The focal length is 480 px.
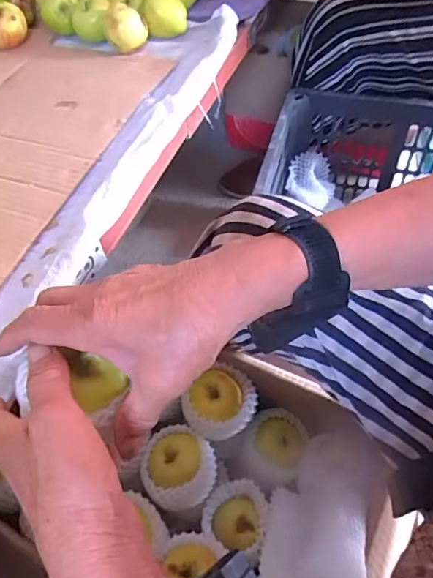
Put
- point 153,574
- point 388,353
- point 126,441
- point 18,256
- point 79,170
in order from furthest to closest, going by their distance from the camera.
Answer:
point 79,170
point 18,256
point 388,353
point 126,441
point 153,574

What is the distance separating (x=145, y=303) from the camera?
26.9 centimetres

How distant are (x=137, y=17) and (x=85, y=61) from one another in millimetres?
91

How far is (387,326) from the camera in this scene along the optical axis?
377 millimetres

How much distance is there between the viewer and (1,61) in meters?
0.645

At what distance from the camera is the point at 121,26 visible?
0.607 m

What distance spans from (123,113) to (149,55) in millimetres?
146

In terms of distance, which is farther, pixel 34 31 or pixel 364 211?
pixel 34 31

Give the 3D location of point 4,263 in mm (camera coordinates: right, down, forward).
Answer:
(-194, -24, 431)

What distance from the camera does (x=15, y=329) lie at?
0.287 m

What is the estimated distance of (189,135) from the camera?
0.602 m

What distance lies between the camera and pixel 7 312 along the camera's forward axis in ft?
1.298

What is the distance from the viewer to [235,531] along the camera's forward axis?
516mm

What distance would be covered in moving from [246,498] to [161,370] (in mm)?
333

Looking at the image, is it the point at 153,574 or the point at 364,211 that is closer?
the point at 153,574

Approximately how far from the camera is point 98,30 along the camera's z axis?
2.170 feet

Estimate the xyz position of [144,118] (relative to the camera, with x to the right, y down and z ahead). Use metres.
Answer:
(-0.084, -0.197, 0.546)

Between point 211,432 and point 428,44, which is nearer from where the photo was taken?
point 211,432

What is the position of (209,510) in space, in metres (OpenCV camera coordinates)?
(-0.008, 0.237, 0.527)

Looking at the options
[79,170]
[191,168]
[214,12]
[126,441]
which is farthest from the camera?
[191,168]

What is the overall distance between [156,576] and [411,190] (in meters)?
0.259

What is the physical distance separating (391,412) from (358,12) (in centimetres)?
58.1

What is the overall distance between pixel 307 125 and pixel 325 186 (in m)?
0.116
